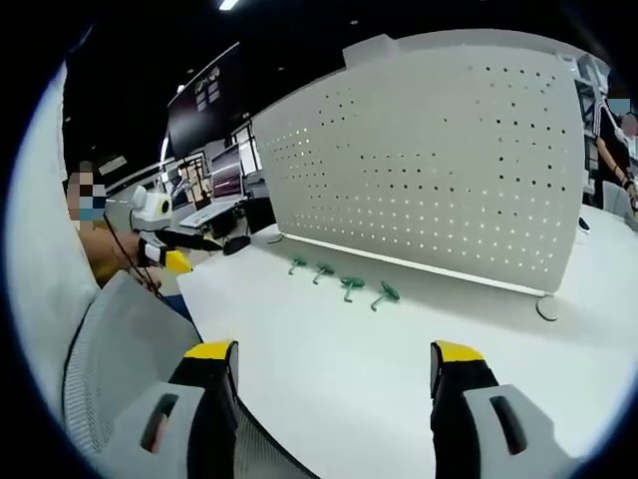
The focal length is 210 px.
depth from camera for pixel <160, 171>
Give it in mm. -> Estimated at 3989 mm.
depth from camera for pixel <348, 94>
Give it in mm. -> Estimated at 297 mm.
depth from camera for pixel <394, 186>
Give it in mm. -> Estimated at 333 mm.
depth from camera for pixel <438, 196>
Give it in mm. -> Estimated at 288 mm.
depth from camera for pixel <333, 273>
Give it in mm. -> Estimated at 410 mm.
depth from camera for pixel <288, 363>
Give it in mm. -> Estimated at 237 mm.
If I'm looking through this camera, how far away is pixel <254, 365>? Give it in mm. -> 238 mm or so.
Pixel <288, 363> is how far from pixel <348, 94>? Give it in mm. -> I get 427 mm.
